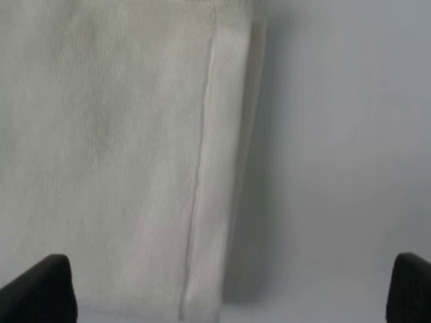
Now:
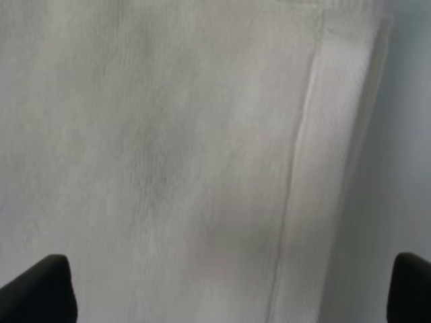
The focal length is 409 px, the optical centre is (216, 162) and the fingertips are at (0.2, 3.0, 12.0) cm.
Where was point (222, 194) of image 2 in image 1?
[152, 141]
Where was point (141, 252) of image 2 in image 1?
[88, 190]
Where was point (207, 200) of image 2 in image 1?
[142, 146]
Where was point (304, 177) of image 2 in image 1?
[212, 123]
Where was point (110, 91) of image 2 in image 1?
[65, 64]
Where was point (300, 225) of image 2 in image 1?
[211, 158]
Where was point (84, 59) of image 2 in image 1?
[45, 41]
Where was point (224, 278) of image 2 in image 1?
[155, 206]
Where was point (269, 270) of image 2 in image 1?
[189, 195]
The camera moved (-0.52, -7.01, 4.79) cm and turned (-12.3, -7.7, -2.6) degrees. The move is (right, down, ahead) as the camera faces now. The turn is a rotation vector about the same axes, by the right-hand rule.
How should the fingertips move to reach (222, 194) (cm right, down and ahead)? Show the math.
Match in image 1: (152, 141)
Lens distortion: small
Corrected for the turn = (152, 141) rotated by (12.3, 7.7, 2.6) degrees = (209, 50)
Shift in y = 50 - 194 = -144 px
Pixels from centre = 50 - 162 = -112 px
Depth = (focal length * move down - pixels from centre * move ahead) / shift = (409 * (-7.01) - (-112) * 4.79) / (-144) = (-2867.09 - (-536.48)) / (-144) = -2330.61 / (-144) = 16.2 cm
Right of the camera = (x - centre x) * depth / focal length = (222 - 216) * 16.2 / 409 = 0.2 cm
Down from the camera = (y - centre y) * depth / focal length = (194 - 162) * 16.2 / 409 = 1.3 cm
From the fingertips = (right, down, depth) - fingertips = (0.2, 1.3, 16.2) - (0.2, 3.0, 12.0) = (0.0, -1.7, 4.2) cm
Would the fingertips close on that exact spot? no
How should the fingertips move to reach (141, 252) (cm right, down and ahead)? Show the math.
Match in image 1: (88, 190)
Lens distortion: small
Corrected for the turn = (88, 190) rotated by (12.3, 7.7, 2.6) degrees = (146, 98)
Shift in y = 98 - 252 = -154 px
Pixels from centre = 98 - 162 = -64 px
Depth = (focal length * move down - pixels from centre * move ahead) / shift = (409 * (-7.01) - (-64) * 4.79) / (-154) = (-2867.09 - (-306.56)) / (-154) = -2560.53 / (-154) = 16.6 cm
Right of the camera = (x - centre x) * depth / focal length = (141 - 216) * 16.6 / 409 = -3.0 cm
Down from the camera = (y - centre y) * depth / focal length = (252 - 162) * 16.6 / 409 = 3.7 cm
From the fingertips = (right, down, depth) - fingertips = (-3.0, 3.7, 16.6) - (0.2, 3.0, 12.0) = (-3.2, 0.7, 4.6) cm
Would the fingertips close on that exact spot? no
